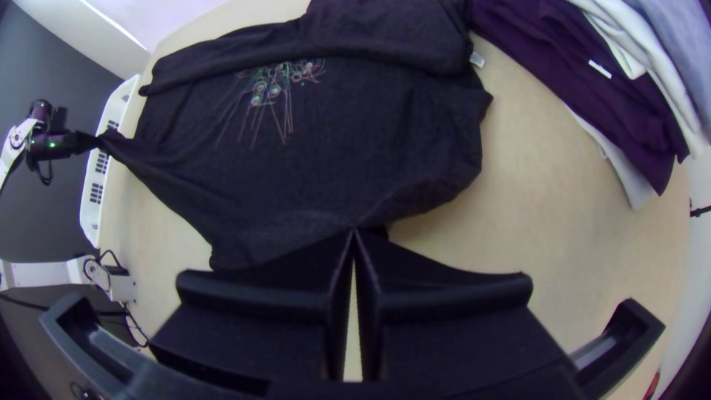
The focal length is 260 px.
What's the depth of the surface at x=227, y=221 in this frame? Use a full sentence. The surface at x=227, y=221 has a depth from the camera of 27 cm.
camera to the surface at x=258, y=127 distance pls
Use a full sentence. Seen from the camera, the surface at x=258, y=127 lies at a depth of 30 cm.
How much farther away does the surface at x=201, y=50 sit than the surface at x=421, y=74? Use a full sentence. The front-to-back separation from the surface at x=421, y=74 back to the surface at x=201, y=50 is 14 cm.
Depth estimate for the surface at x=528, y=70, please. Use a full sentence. From the viewpoint of this photo, the surface at x=528, y=70 is 21 cm away.
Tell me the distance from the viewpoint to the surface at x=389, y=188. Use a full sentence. The distance between the camera and the surface at x=389, y=188 comes out to 23 cm.
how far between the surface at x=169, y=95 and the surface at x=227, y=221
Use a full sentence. The Euclidean distance from the surface at x=169, y=95 to the surface at x=227, y=221 measures 35 cm.
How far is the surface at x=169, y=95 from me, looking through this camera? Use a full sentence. By my estimate, the surface at x=169, y=95 is 41 cm from the camera.
